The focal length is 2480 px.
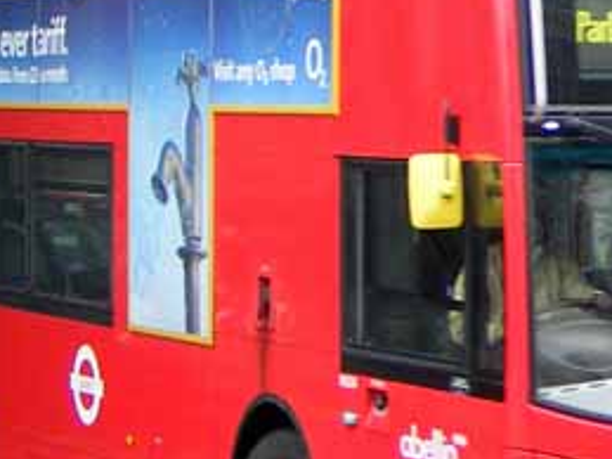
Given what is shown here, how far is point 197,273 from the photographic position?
38.6 ft

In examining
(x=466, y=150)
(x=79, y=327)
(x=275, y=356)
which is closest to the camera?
(x=466, y=150)

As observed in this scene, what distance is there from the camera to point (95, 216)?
42.4ft

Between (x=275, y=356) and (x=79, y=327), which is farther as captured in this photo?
(x=79, y=327)

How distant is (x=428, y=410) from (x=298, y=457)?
1.30 meters

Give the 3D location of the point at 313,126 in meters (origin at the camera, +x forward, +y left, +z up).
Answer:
(10.60, -0.03, 0.44)

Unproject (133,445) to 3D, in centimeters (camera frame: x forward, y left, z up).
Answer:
(1250, 85, -107)

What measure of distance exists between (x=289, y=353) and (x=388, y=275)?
0.97m

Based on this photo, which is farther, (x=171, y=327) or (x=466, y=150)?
(x=171, y=327)

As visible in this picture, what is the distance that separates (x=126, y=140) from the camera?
1253 centimetres

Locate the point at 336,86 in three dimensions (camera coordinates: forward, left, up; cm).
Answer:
(1037, -13, 60)

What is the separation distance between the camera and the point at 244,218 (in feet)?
36.9

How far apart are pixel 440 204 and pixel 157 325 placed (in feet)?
11.2

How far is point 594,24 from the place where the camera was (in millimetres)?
9186

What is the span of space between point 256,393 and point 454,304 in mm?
1911

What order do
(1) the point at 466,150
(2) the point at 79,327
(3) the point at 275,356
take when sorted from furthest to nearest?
(2) the point at 79,327, (3) the point at 275,356, (1) the point at 466,150

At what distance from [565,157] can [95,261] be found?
4406 millimetres

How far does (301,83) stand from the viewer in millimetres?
10680

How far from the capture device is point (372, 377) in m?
10.1

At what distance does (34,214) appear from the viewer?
13.8 m

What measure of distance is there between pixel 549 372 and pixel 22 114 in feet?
18.2

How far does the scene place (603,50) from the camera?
919 cm
